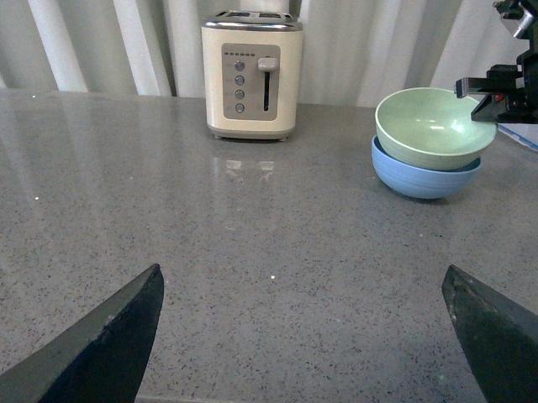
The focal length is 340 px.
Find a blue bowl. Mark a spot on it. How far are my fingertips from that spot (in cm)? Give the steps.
Where the fingertips would meet: pixel (298, 277), depth ≈ 10.2 cm
Blue bowl: pixel (420, 178), depth ≈ 37.5 cm
Ahead = object depth - fingertip depth = 37.5 - 10.2 = 27.3 cm
Right of the fingertips ≈ 16.2 cm
Down from the fingertips ≈ -5.3 cm
Straight-line distance = sqrt(ahead^2 + right^2 + down^2) = sqrt(27.3^2 + 16.2^2 + (-5.3)^2) = 32.2 cm
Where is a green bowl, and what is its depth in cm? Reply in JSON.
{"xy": [424, 126], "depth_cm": 44.8}
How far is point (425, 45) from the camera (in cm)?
71.3
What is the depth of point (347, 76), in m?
0.754
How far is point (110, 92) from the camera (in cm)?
82.1
